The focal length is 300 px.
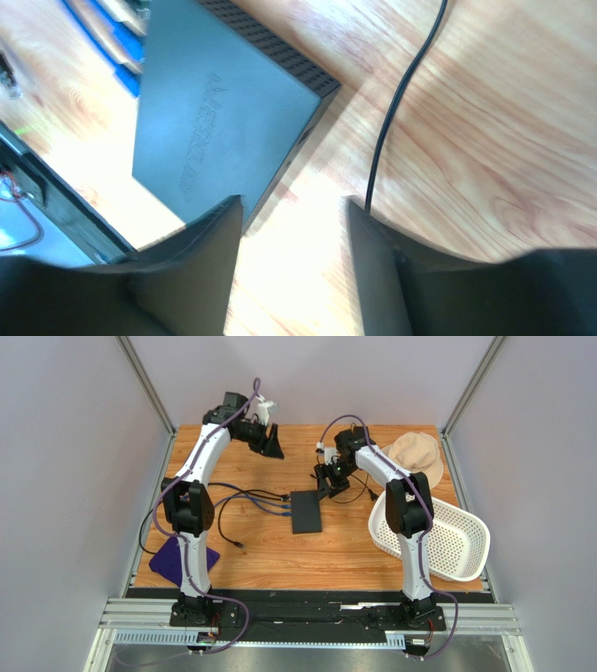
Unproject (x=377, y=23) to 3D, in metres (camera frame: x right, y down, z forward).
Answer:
(0.035, -0.060, 0.125)

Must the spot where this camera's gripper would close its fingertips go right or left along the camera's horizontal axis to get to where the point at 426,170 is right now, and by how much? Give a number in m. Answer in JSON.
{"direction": "right", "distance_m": 0.064}

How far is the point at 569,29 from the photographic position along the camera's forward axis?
98mm

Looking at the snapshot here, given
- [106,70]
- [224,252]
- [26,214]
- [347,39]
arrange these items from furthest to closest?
[26,214] → [106,70] → [347,39] → [224,252]

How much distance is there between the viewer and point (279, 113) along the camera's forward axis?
0.141 metres

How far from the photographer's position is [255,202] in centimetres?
18.0

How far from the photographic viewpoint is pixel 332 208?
187 millimetres

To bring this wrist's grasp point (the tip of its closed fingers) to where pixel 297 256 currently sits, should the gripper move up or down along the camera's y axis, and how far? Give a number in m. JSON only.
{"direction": "down", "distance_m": 0.051}

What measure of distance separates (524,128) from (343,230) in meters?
0.110

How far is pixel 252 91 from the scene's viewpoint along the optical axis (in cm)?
14.2

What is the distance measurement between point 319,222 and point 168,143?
0.112 m

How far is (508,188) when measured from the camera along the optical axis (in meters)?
0.131

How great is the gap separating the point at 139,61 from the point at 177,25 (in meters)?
0.051

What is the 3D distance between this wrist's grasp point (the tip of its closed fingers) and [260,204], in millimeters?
47

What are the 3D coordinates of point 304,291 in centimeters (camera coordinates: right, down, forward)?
(0.8, 10.2, 24.5)

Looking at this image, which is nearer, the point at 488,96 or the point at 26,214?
the point at 488,96

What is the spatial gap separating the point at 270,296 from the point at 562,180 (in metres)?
0.233

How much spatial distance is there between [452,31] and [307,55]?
0.209ft

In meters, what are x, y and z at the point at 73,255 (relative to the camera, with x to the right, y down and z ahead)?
(-0.386, 0.155, 0.521)

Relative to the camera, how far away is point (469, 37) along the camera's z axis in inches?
4.40

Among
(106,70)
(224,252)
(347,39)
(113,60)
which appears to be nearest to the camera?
(224,252)

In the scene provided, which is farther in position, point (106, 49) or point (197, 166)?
point (106, 49)

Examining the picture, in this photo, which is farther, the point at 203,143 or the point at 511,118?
the point at 203,143

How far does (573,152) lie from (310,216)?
0.134 metres

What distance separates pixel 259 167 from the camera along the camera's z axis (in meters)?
0.165

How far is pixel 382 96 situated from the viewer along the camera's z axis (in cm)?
13.8

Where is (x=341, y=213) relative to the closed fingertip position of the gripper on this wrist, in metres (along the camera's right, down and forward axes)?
(0.029, 0.011, 0.035)
